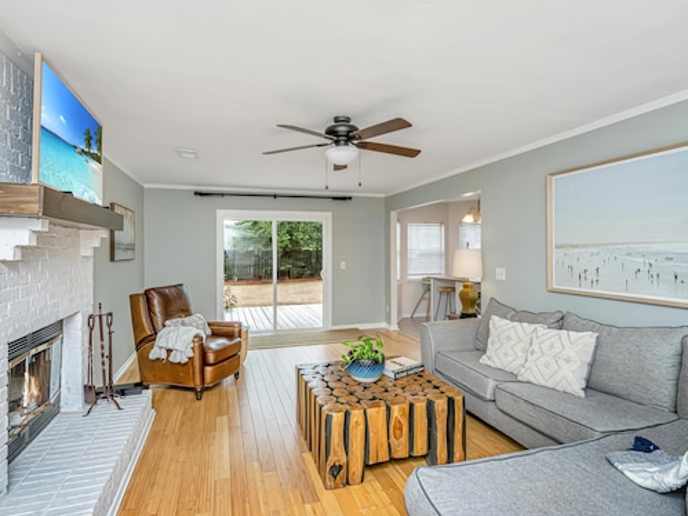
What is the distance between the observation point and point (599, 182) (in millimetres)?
3035

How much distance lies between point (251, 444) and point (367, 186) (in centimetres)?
425

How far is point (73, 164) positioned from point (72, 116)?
9.9 inches

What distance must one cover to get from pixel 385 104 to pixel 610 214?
1.89 m

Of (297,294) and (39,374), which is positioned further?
(297,294)

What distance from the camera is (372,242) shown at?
7.03m

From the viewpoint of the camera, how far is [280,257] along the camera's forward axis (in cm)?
657

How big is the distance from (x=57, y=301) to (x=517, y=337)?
321 centimetres

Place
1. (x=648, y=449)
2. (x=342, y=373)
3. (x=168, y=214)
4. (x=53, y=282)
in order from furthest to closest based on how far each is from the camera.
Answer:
(x=168, y=214)
(x=342, y=373)
(x=53, y=282)
(x=648, y=449)

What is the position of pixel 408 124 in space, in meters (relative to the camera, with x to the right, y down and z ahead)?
(0.38, -0.78, 2.35)

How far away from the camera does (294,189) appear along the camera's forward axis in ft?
20.7

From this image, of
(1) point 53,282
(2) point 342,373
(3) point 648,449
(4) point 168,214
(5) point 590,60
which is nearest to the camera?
(3) point 648,449

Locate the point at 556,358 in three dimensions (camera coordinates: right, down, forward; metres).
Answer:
(1.47, 0.69, 2.67)

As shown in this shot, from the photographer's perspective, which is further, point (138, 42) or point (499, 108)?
point (499, 108)

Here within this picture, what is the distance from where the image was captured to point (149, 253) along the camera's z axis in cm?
603

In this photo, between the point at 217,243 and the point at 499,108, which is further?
the point at 217,243

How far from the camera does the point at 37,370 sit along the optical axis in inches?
97.5

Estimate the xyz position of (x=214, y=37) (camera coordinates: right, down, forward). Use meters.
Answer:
(-0.60, -1.02, 1.91)

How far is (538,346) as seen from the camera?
283 centimetres

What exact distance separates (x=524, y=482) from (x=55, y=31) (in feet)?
9.23

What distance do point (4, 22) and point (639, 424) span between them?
3.63 m

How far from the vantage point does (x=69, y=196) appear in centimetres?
204

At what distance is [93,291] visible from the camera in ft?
10.8
